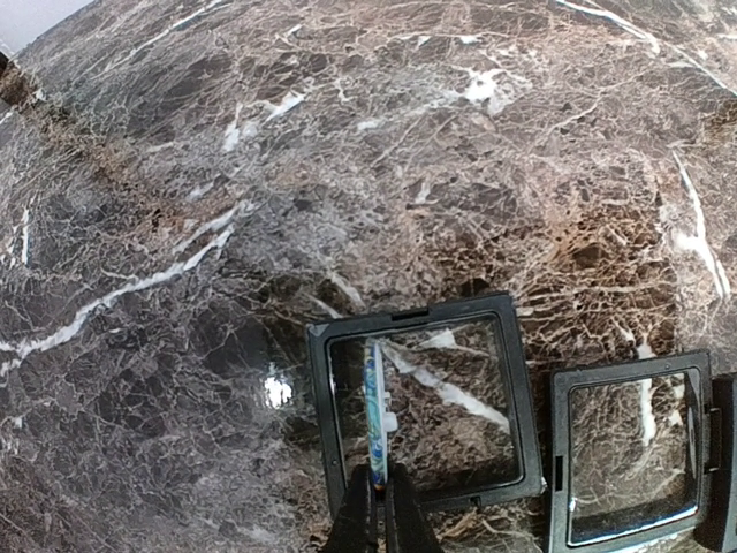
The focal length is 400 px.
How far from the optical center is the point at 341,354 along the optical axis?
134 mm

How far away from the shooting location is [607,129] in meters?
0.146

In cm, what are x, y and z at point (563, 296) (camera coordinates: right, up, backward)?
(7.3, -0.8, -13.1)

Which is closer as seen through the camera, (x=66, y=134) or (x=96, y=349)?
(x=96, y=349)

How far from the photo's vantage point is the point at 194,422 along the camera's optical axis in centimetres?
13.6

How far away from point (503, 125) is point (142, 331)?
0.176 m

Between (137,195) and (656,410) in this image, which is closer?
(656,410)

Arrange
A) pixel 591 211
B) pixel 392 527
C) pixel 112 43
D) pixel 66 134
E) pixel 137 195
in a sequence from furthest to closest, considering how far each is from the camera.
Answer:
pixel 112 43, pixel 66 134, pixel 137 195, pixel 591 211, pixel 392 527

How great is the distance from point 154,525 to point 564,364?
6.83 inches

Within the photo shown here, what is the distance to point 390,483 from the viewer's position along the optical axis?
0.269 feet

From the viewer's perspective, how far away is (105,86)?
200 millimetres

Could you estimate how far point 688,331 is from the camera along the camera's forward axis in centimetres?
11.9

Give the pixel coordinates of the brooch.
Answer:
[375,398]

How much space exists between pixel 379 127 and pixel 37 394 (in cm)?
21.4

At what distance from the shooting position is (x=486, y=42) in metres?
0.166

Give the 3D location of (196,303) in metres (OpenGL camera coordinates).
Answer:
(-0.067, -0.012, -0.149)

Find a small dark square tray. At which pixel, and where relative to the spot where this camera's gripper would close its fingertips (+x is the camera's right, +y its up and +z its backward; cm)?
(325, 403), offset (-1.4, 1.3, -3.0)

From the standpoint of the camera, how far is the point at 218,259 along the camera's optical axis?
153 millimetres

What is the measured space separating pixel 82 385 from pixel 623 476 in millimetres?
228
